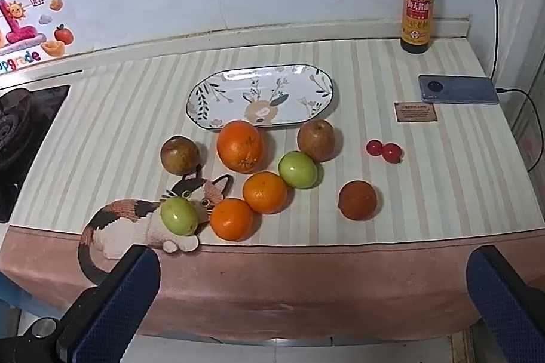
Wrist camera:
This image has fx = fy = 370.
Question: After rotating the image 180 degrees, does the green apple at pixel <297, 169> appear to the left of the phone at pixel <476, 91>?
Answer: No.

Question: Would it be a mistake to describe the phone at pixel <476, 91> as being to the left of the green apple at pixel <297, 169> in this photo?
Answer: Yes.

